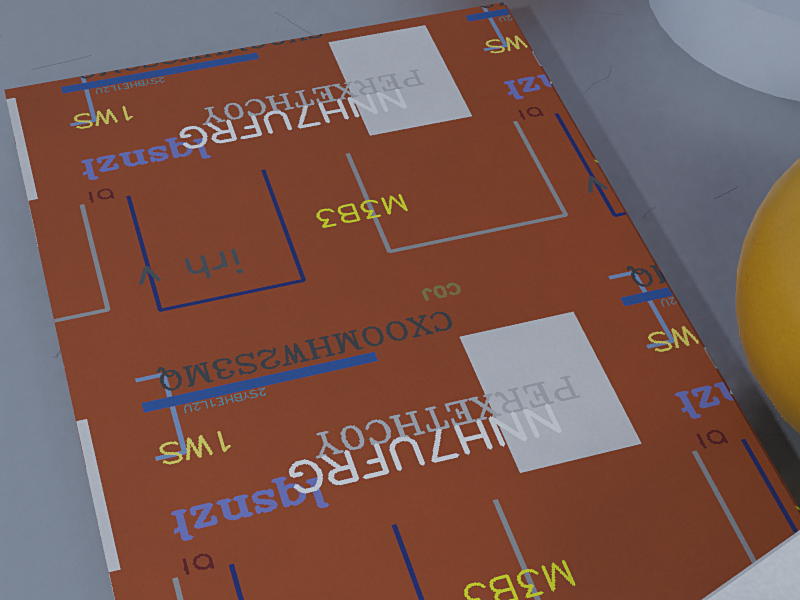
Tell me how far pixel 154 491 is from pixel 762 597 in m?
0.128

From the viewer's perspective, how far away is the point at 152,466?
311 millimetres

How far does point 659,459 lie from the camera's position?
1.028 ft

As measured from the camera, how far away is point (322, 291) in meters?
0.343

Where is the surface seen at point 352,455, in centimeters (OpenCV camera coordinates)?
(-0.9, 3.0, 31.3)

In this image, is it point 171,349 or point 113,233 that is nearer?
point 171,349

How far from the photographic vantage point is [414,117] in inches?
15.06

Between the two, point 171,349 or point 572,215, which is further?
point 572,215

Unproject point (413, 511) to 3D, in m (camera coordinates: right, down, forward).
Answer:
(0.003, 0.040, 0.304)

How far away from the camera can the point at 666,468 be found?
31.2cm

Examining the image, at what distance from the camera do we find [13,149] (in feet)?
1.300

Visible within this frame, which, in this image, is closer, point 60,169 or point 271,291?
point 271,291

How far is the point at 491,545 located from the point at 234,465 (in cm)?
5.2

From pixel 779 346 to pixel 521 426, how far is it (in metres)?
0.052

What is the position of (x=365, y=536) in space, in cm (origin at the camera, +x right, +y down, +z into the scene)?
(-0.6, 4.4, 30.0)

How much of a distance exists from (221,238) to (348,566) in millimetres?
90

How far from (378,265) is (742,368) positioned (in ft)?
0.270

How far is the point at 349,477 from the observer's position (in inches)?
12.18

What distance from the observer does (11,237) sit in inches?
14.77

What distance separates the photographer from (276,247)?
352 millimetres

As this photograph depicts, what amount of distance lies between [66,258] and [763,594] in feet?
0.597
